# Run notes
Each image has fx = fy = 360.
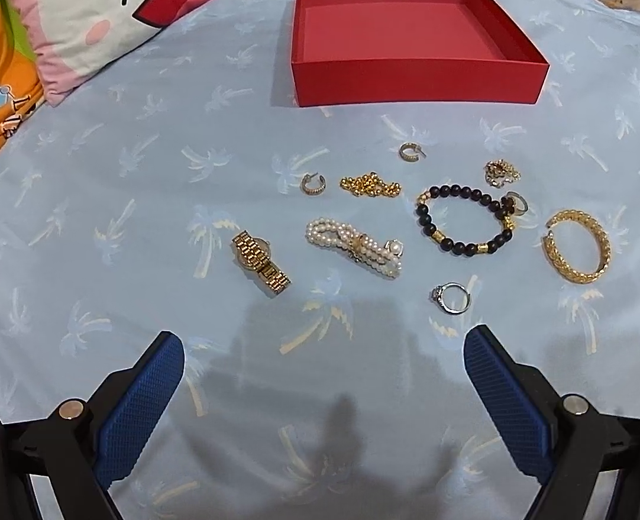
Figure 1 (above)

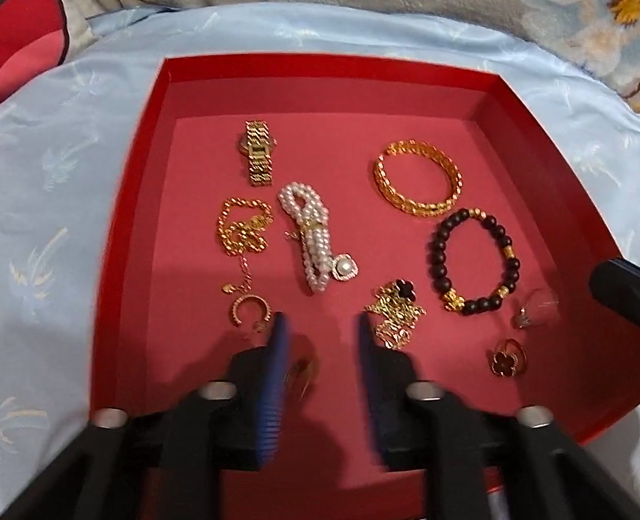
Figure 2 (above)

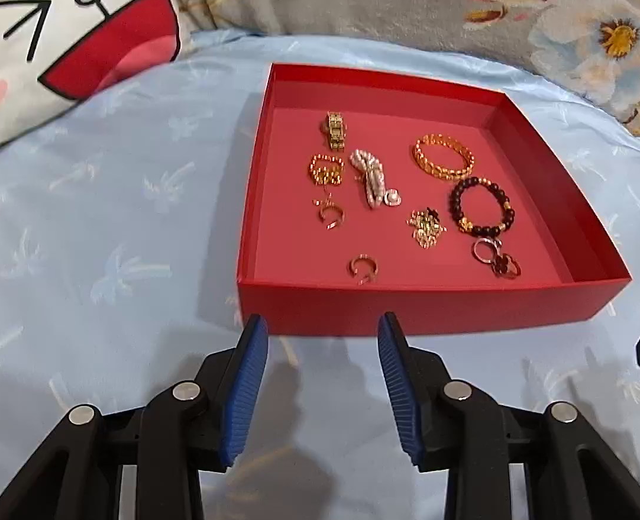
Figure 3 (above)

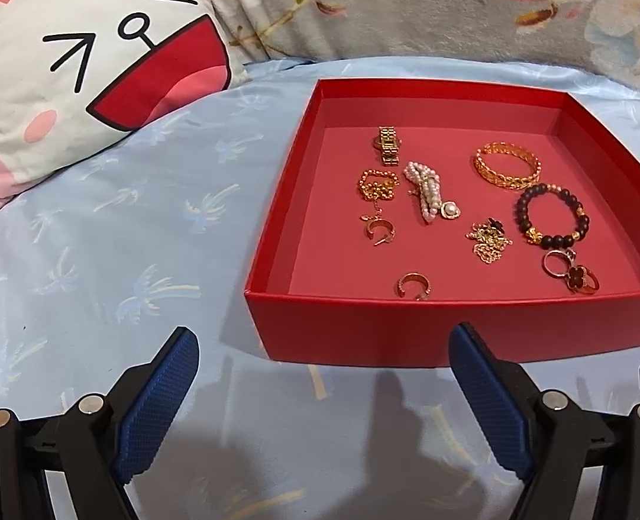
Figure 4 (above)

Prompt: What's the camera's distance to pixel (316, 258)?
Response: 20.6 centimetres.

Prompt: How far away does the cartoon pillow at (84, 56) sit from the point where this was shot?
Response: 27.2 centimetres.

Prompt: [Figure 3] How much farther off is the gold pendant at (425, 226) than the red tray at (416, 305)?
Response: 8.2 centimetres.

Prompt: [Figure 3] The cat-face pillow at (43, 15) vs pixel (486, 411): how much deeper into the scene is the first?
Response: 14.3 centimetres.

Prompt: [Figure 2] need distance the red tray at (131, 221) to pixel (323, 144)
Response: 13.2 centimetres.

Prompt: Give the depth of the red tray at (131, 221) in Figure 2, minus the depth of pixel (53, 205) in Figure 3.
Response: -8.1 centimetres.

